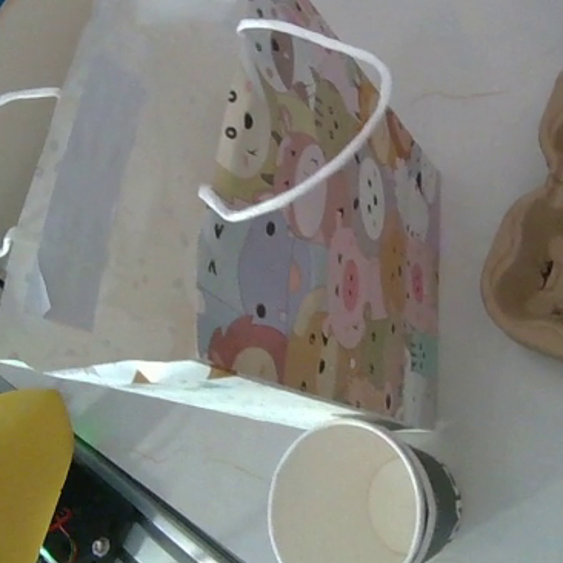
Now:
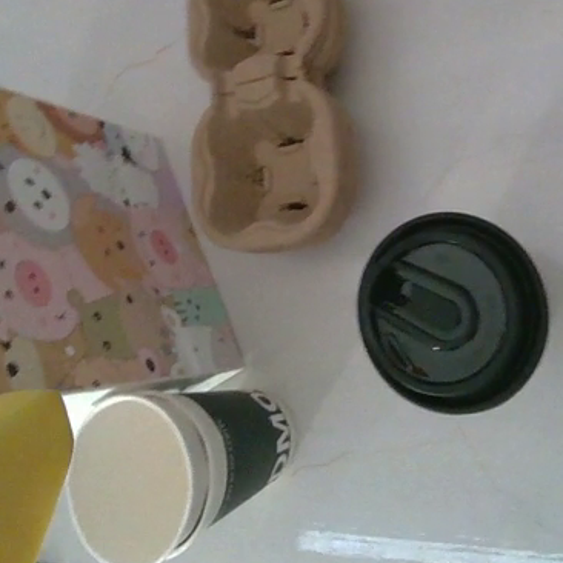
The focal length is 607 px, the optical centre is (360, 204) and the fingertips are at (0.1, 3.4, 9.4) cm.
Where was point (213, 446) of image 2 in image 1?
[431, 508]
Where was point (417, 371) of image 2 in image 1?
out of view
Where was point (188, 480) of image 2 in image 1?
[415, 525]
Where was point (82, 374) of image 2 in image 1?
[353, 390]
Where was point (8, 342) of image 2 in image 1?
[327, 338]
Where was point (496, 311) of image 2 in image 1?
out of view
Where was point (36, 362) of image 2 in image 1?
[334, 365]
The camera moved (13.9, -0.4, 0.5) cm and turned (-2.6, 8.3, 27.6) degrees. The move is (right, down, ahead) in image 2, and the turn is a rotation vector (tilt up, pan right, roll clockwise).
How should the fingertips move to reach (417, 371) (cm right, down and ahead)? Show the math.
Same point in image 1: out of view, so can't triangulate
Depth by eye ≈ 26.1 cm
Right of the camera = (x - centre x) * depth / focal length = (417 - 360) * 26.1 / 607 = 2.5 cm
Down from the camera = (y - centre y) * depth / focal length = (371 - 204) * 26.1 / 607 = 7.2 cm
Offset = (right, down, depth) - fingertips = (2.5, 7.2, 26.1) - (0.1, 3.4, 9.4) = (2.4, 3.8, 16.7) cm
Would the fingertips close on that exact spot? no
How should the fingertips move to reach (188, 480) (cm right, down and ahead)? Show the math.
Same point in image 1: (415, 525)
Lens distortion: small
Corrected for the turn = (415, 525) rotated by (2.6, -8.3, -27.6) degrees = (460, 447)
Disparity in x = 460 - 188 = 272 px
Pixels from centre = 460 - 360 = 100 px
Depth = (focal length * move right - pixels from centre * move ahead) / disparity = (607 * 13.9 - 100 * 0.5) / 272 = (8437.3 - 50) / 272 = 8387.3 / 272 = 30.8 cm
Right of the camera = (x - centre x) * depth / focal length = (188 - 360) * 30.8 / 607 = -8.7 cm
Down from the camera = (y - centre y) * depth / focal length = (480 - 204) * 30.8 / 607 = 14.0 cm
Offset = (right, down, depth) - fingertips = (-8.7, 14.0, 30.8) - (0.1, 3.4, 9.4) = (-8.8, 10.6, 21.4) cm
Would the fingertips close on that exact spot? no
